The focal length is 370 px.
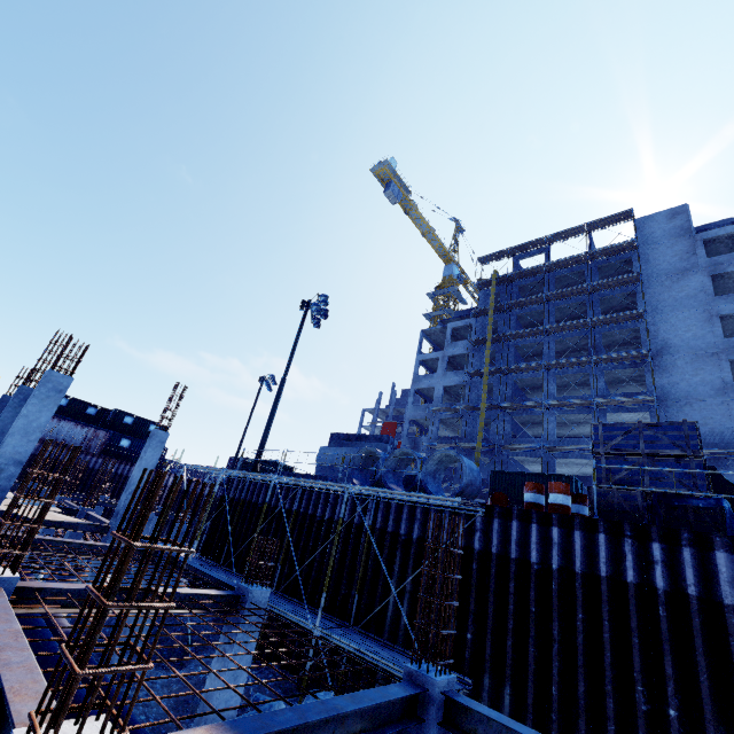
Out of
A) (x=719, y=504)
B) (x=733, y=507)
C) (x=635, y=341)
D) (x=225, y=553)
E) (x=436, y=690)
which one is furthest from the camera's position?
(x=635, y=341)

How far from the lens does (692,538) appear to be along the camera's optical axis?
25.1 feet

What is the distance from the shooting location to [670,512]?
8.83 metres

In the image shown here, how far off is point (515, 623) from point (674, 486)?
491 cm

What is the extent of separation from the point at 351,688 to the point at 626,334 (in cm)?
3667

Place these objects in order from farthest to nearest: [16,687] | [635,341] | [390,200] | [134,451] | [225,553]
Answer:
[390,200] > [134,451] > [635,341] > [225,553] > [16,687]

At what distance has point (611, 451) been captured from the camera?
9.97 metres

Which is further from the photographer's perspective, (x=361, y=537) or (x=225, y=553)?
(x=225, y=553)

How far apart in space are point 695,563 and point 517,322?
124 ft

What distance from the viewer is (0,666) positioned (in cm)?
357

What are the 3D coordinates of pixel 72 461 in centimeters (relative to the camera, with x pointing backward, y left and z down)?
(-650, 521, 168)

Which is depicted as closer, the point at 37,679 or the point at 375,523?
the point at 37,679

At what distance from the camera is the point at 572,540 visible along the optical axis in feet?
29.2

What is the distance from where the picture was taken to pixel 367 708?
471 cm

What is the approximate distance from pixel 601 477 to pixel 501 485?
20.5m

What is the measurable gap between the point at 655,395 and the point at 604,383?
382 centimetres

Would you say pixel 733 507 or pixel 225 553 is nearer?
pixel 733 507

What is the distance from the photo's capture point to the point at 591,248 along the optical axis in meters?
39.0

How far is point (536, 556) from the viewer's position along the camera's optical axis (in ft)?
30.2

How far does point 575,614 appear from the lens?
27.1 ft

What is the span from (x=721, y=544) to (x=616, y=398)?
25.7 metres

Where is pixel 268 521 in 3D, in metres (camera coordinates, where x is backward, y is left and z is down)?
(-15.95, 4.26, 6.70)

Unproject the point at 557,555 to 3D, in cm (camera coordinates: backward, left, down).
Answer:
(-893, -465, 459)
